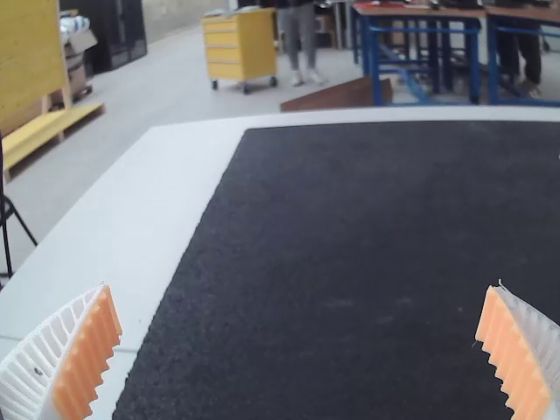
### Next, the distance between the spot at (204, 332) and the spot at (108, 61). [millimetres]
6782

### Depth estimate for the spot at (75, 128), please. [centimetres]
417.1

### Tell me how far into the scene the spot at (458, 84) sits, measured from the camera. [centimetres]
409.0

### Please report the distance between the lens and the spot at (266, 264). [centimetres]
51.3

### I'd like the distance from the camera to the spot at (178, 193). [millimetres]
732

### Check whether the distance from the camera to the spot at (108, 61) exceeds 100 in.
Yes

